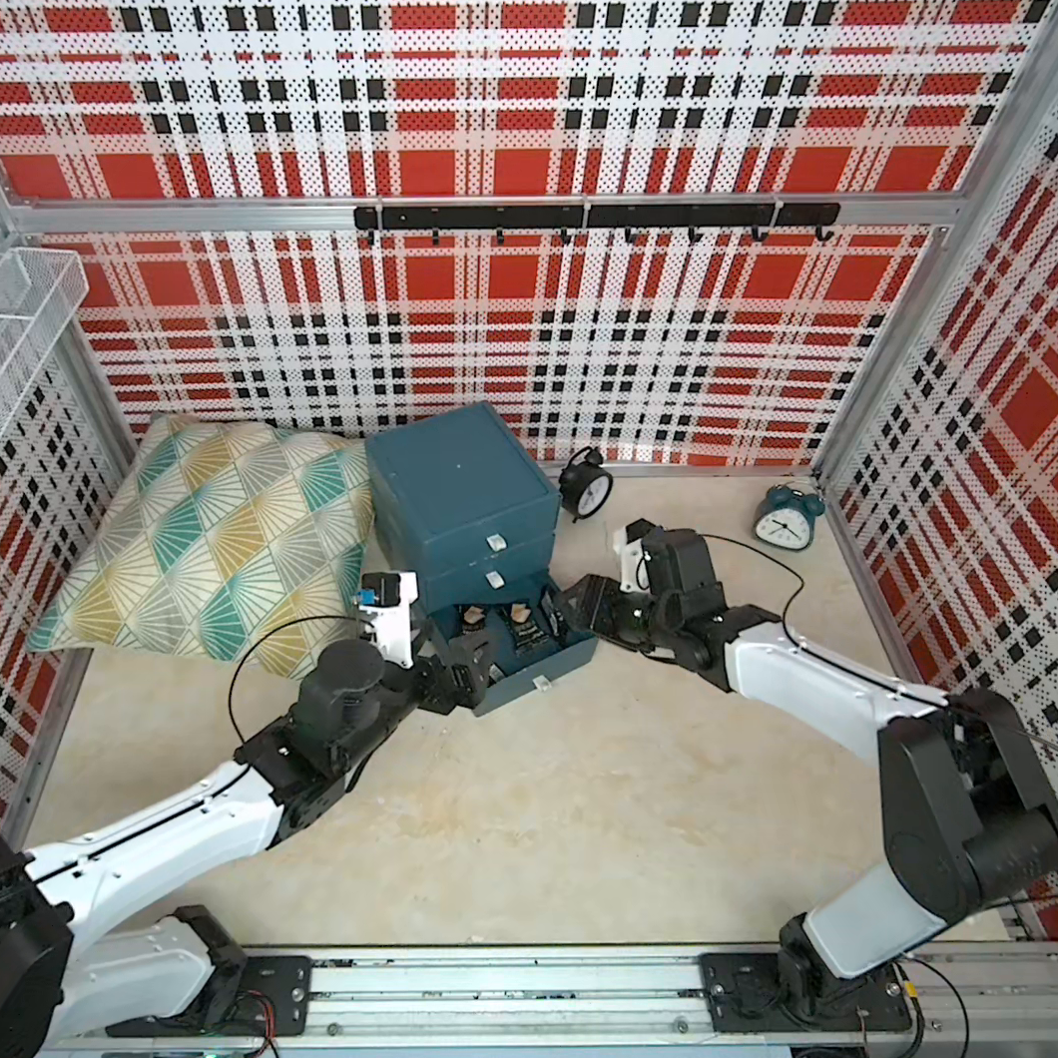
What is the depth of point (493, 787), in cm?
89.6
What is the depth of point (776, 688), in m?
0.605
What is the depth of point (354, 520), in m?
1.027
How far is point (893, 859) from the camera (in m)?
0.499
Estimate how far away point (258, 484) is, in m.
0.992
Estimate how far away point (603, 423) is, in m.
1.251
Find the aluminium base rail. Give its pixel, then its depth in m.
(968, 1023), 0.679 m
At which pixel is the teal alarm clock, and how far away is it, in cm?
(787, 517), 109.2 cm
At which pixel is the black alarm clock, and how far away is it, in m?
(585, 484), 1.123 m
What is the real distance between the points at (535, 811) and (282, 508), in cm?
50.4
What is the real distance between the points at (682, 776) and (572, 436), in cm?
60.3
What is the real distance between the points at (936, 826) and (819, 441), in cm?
91.6
